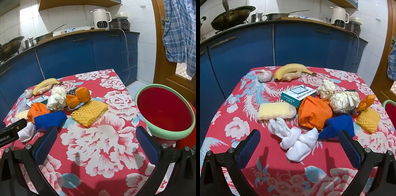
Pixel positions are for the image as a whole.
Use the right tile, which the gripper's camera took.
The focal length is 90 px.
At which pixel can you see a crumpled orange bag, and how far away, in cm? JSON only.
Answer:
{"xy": [315, 114], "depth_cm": 16.3}

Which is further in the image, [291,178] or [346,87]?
[346,87]

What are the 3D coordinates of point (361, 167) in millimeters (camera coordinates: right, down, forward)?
(49, 53, 43)

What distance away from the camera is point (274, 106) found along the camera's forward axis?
20.2 cm

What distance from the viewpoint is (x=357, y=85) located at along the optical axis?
33.4 centimetres

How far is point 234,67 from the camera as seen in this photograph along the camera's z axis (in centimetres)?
41.9

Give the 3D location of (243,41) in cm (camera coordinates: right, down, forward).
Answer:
(-28.9, -30.2, 36.4)

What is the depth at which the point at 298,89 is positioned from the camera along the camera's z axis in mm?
240

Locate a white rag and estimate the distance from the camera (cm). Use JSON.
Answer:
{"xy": [296, 141], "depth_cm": 12.9}

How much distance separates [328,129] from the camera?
14.4 cm

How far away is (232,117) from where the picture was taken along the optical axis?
0.196m

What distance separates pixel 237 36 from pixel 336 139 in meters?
0.583

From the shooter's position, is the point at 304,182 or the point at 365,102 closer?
the point at 304,182

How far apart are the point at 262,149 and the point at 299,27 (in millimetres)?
629

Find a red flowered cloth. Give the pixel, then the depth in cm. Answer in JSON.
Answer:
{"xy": [231, 105], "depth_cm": 22.5}

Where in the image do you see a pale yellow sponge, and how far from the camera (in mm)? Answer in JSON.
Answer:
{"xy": [276, 111], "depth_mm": 191}

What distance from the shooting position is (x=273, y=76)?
14.04 inches

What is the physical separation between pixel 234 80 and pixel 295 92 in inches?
18.19

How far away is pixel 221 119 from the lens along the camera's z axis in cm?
18.4

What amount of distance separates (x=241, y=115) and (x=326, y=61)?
788 millimetres

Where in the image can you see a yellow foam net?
(368, 119)

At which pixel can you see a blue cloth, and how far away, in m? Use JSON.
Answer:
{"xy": [338, 124], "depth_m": 0.147}

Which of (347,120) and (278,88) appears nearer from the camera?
(347,120)
